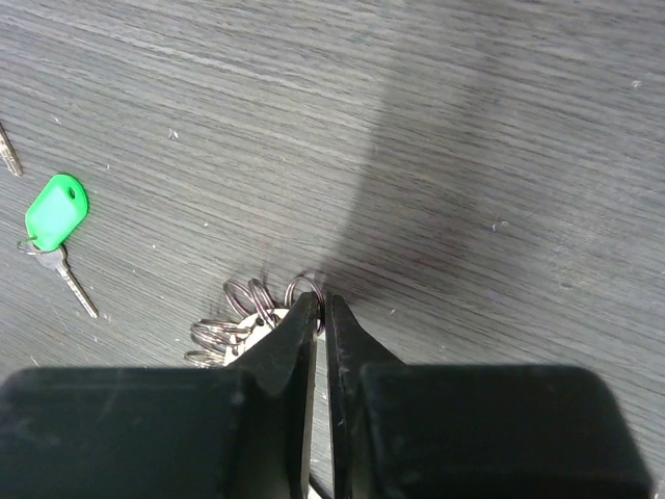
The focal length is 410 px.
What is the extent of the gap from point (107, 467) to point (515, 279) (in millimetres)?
121

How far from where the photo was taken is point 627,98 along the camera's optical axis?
9.8 cm

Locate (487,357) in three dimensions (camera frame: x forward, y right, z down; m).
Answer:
(0.139, 0.055, 0.035)

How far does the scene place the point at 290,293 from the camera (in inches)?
6.23

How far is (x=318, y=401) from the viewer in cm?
17.8

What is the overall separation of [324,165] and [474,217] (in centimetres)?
5.0

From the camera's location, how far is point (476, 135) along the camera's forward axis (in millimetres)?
113

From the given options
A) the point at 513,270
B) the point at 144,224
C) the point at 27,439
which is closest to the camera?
the point at 27,439

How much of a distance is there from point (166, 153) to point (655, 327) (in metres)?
0.171

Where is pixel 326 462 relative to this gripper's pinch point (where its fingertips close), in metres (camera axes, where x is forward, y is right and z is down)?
(0.043, 0.002, 0.081)

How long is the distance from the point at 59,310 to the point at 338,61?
0.670ft

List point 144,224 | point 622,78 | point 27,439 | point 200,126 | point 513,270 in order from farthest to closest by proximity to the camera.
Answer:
point 144,224, point 200,126, point 513,270, point 622,78, point 27,439

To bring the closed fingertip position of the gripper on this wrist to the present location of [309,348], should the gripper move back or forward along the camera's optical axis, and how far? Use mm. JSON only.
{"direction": "back", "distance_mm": 39}

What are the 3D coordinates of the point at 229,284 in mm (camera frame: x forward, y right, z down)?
(169, -40, 12)

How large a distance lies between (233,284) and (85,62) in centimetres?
10.0

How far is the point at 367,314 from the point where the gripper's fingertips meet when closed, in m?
0.018

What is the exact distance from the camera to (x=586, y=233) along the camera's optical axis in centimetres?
11.3

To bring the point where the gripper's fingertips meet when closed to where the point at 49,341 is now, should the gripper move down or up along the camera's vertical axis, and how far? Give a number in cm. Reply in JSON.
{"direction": "down", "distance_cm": 3.4}

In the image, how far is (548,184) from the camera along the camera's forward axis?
0.112 metres

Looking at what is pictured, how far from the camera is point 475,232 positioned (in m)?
0.124

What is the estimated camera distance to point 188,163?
0.501 ft

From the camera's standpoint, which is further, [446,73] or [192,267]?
[192,267]

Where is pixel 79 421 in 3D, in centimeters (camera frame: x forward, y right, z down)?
(3.2, -2.0, 1.3)

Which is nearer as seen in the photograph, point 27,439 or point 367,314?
point 27,439

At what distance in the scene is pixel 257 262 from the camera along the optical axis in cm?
15.9
